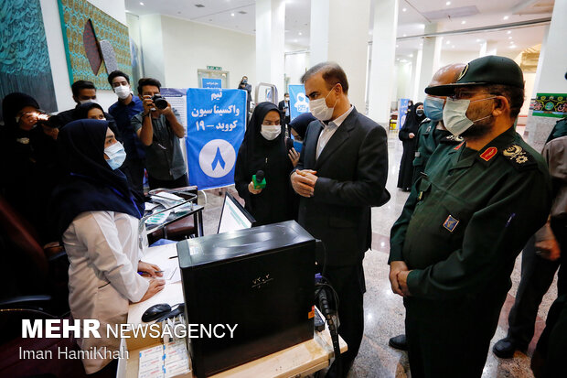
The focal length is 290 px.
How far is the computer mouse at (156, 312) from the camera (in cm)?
104.2
